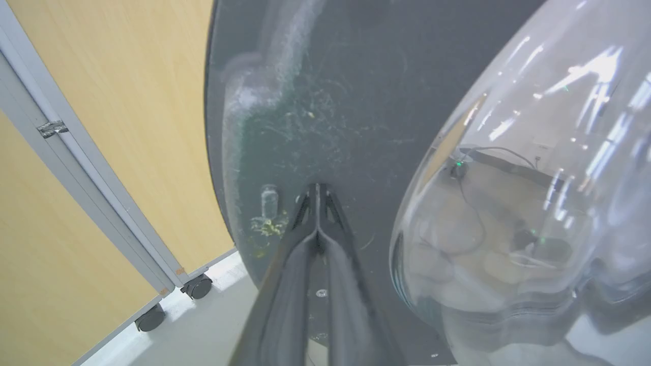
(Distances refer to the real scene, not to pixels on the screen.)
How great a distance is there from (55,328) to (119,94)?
1.533ft

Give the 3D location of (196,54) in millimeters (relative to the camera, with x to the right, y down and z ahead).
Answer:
(-266, -256, 514)

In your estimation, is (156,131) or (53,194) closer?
(53,194)

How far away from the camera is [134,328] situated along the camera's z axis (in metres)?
0.601

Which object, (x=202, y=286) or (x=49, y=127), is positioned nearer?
(x=49, y=127)

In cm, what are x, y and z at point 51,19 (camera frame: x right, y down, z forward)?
(-40.4, -23.5, 33.9)

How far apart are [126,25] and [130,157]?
235 mm

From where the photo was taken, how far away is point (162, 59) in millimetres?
471

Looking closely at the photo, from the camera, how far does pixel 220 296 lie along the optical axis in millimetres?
672

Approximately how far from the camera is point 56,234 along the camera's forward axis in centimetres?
41.5

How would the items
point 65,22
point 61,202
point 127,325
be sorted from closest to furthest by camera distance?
1. point 65,22
2. point 61,202
3. point 127,325

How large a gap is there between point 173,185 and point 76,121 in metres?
0.207

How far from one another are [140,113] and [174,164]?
0.123 meters

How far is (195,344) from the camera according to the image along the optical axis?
576mm

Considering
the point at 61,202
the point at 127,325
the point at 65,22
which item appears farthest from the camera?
the point at 127,325

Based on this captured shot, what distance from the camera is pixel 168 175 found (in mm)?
538

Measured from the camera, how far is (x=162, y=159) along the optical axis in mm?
522

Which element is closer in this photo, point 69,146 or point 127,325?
point 69,146

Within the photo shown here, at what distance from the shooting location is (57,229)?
1.360 ft

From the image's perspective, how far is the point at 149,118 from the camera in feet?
1.578

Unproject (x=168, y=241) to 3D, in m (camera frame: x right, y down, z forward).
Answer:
(-0.363, 0.152, 0.579)

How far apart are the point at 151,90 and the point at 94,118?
10.8cm

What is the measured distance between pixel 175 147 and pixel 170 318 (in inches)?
17.76
